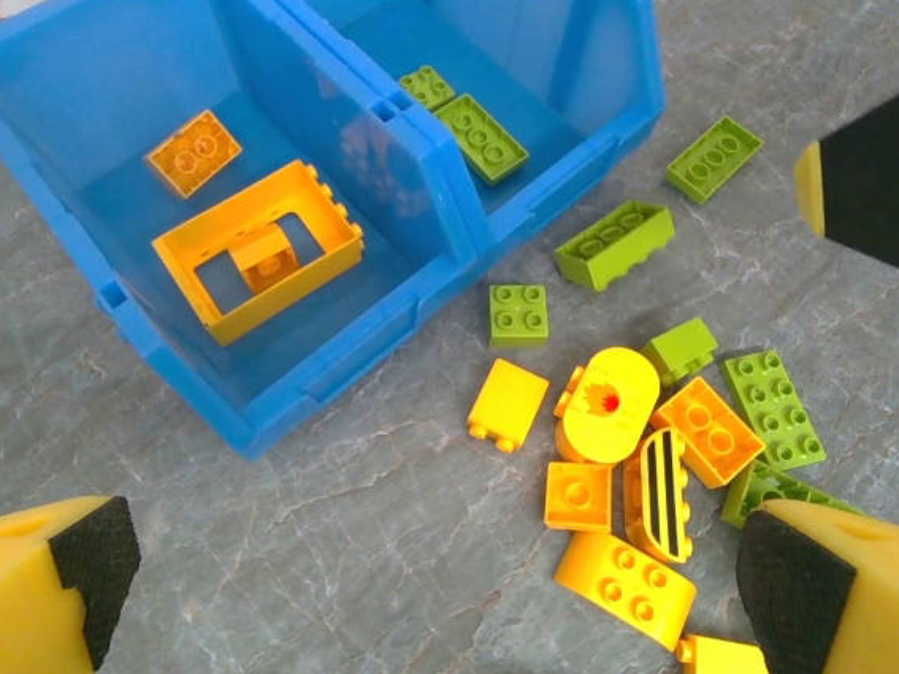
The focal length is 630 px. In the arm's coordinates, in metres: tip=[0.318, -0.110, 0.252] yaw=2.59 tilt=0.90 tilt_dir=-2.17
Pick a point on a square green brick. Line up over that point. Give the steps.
Square green brick: pixel (520, 319)
Spot straight below the gripper: (419, 573)
Error right in the image ≈ 0.056 m
Error up in the image ≈ 0.130 m
Image right, in the arm's axes = (cos(yaw), sin(yaw)) = (cos(2.59), sin(2.59)) = (-0.852, 0.524)
Image up, in the arm's axes = (-sin(yaw), cos(yaw)) = (-0.524, -0.852)
Move = error right × image right + error up × image up = 0.056 × (-0.852, 0.524) + 0.130 × (-0.524, -0.852) = (-0.116, -0.081) m
New position = tip + move = (0.318, -0.110) + (-0.116, -0.081) = (0.202, -0.191) m
Length of the move = √((-0.116)² + (-0.081)²) = 0.141 m
Already lined up (within 0.02 m)? 0.141 ≥ 0.02, so no
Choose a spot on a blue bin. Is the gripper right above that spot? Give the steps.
Blue bin: pixel (218, 21)
Spot straight below the gripper: (419, 573)
Error right in the image ≈ -0.124 m
Error up in the image ≈ 0.306 m
Image right, in the arm's axes = (cos(yaw), sin(yaw)) = (cos(2.59), sin(2.59)) = (-0.852, 0.524)
Image up, in the arm's axes = (-sin(yaw), cos(yaw)) = (-0.524, -0.852)
Move = error right × image right + error up × image up = -0.124 × (-0.852, 0.524) + 0.306 × (-0.524, -0.852) = (-0.055, -0.326) m
New position = tip + move = (0.318, -0.110) + (-0.055, -0.326) = (0.263, -0.436) m
Length of the move = √((-0.055)² + (-0.326)²) = 0.331 m
Lined up (within 0.02 m)? 0.331 ≥ 0.02, so no
